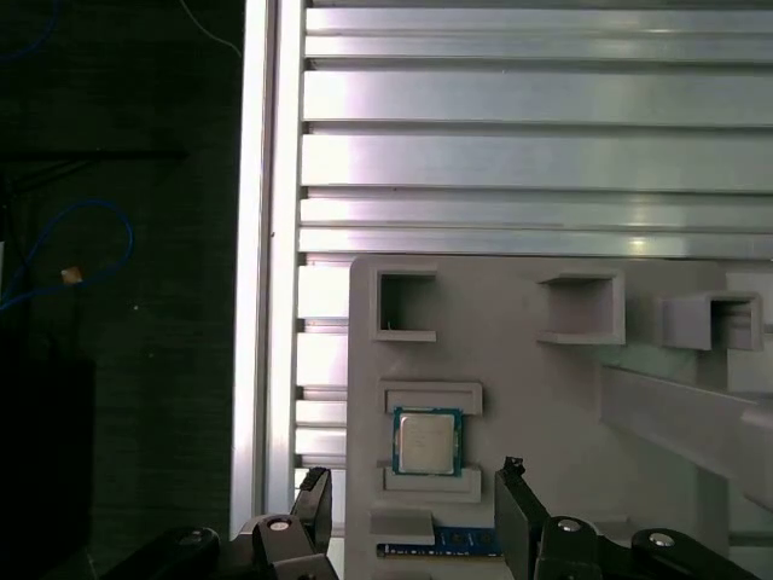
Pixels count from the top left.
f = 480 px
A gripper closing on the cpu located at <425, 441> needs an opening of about 3.8 centimeters.
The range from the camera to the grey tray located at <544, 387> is 27.4 centimeters.
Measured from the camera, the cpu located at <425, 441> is 26.1 centimeters away.
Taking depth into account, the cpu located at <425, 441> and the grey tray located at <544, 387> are 7.5 centimeters apart.
